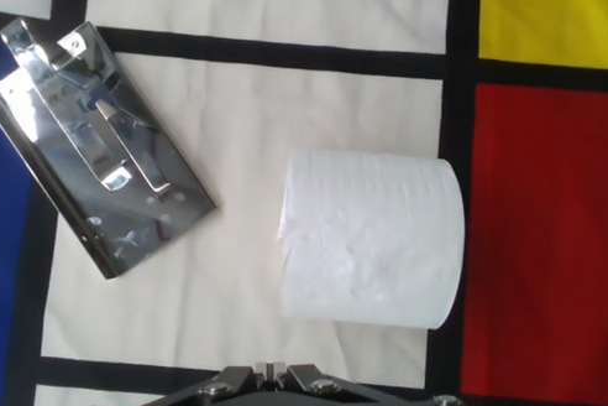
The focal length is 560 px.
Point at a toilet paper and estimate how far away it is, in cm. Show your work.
Pixel: (371, 224)
Edges: (279, 230), (463, 246)
Size in the image = √((463 - 279)² + (246 - 230)²) = 185 px
Actual size ≈ 10.9 cm
Depth = focal length × actual size / size in the image = 560 × 10.9 / 185 = 33.0 cm
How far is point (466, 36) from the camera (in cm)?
46.0
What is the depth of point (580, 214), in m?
0.444
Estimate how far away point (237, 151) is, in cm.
44.9
